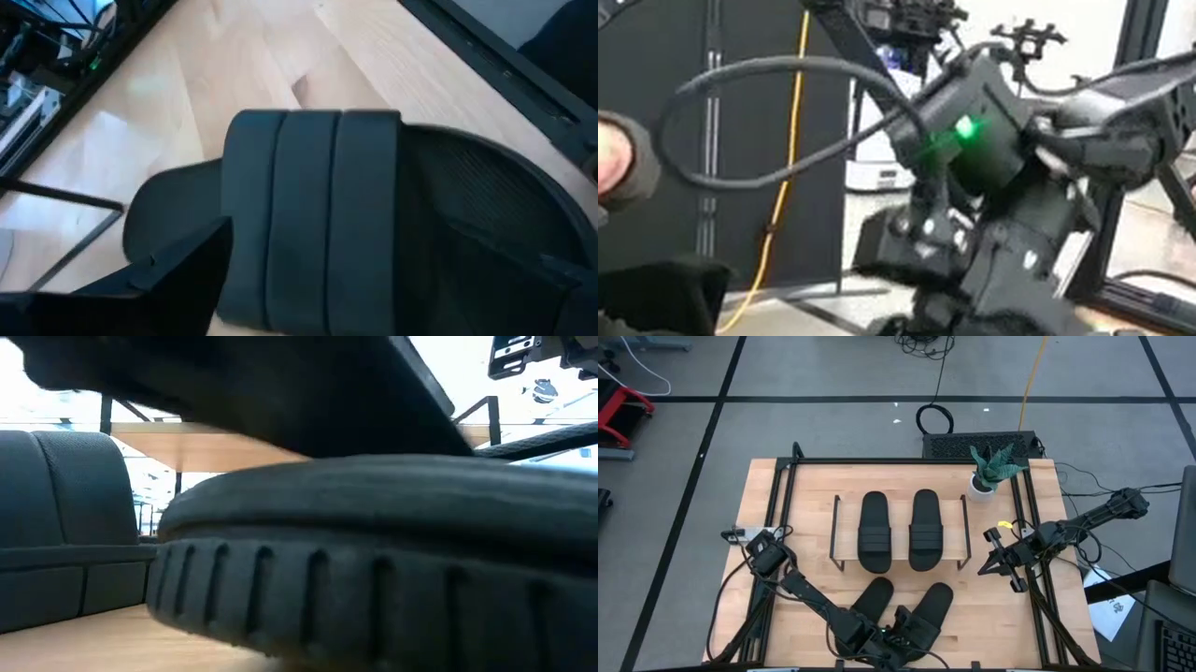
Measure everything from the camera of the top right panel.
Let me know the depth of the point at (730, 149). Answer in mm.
2400
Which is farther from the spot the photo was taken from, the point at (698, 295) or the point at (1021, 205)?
point at (698, 295)
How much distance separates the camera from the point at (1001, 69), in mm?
403
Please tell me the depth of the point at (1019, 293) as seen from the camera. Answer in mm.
337
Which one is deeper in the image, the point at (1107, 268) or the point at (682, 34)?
point at (682, 34)
